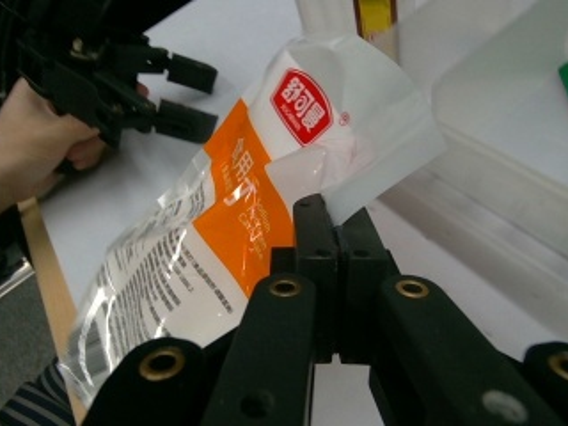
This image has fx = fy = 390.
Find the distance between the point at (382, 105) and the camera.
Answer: roughly 4.3 inches
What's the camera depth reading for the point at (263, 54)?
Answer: roughly 14.2 inches
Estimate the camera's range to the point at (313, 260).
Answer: roughly 3.2 inches
